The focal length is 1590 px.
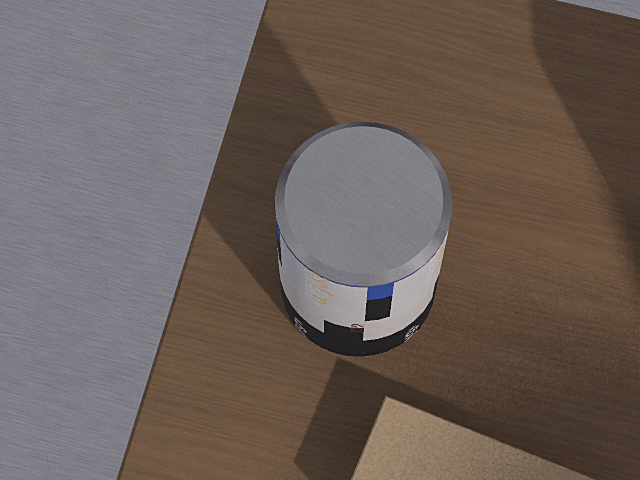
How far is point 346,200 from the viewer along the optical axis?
0.660 m

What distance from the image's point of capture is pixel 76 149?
1718 mm

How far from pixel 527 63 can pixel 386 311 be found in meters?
0.185

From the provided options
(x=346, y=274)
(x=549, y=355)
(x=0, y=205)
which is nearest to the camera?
(x=346, y=274)

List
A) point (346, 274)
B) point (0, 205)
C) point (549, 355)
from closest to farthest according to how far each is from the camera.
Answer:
point (346, 274) → point (549, 355) → point (0, 205)

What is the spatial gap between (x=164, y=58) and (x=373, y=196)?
3.700ft

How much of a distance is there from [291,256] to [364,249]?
0.032 meters

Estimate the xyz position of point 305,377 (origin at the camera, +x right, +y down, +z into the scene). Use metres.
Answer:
(-0.007, 0.065, 0.747)

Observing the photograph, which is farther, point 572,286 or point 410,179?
point 572,286

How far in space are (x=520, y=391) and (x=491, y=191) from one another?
0.333 ft

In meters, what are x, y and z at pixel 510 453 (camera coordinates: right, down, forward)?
(0.084, 0.094, 0.701)

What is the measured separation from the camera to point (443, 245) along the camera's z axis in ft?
2.197

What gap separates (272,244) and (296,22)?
122mm

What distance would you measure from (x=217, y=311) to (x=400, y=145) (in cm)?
14.3

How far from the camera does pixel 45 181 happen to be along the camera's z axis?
170.5 cm

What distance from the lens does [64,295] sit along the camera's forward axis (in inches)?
65.34

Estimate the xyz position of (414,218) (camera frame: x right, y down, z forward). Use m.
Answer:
(0.039, -0.009, 0.657)

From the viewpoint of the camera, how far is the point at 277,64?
0.805 m

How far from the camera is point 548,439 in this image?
737mm

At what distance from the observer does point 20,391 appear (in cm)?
162.3

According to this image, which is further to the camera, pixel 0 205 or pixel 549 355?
pixel 0 205

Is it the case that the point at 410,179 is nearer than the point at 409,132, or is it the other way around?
the point at 410,179

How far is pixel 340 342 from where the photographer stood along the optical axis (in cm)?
72.8
